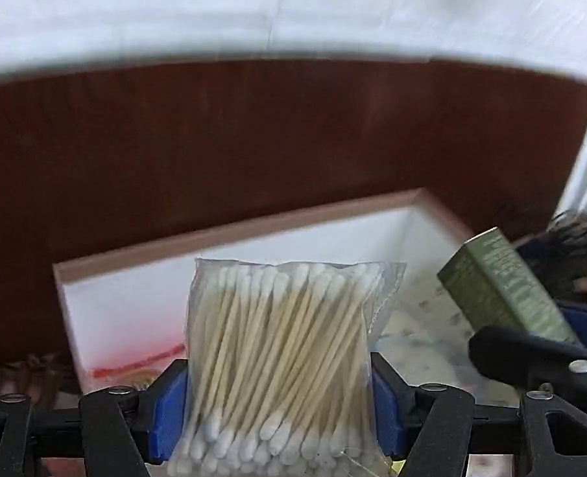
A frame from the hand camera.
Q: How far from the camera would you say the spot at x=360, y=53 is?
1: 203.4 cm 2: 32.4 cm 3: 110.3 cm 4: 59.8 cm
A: 2
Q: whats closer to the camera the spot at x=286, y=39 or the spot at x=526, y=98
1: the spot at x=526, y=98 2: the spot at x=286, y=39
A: 2
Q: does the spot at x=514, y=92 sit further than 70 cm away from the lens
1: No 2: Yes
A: 1
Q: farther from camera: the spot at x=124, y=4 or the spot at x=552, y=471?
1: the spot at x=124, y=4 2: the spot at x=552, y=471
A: 1
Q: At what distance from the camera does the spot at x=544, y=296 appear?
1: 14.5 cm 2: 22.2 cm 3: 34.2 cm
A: 1
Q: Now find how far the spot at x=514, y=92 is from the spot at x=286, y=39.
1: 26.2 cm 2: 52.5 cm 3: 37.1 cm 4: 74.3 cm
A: 1
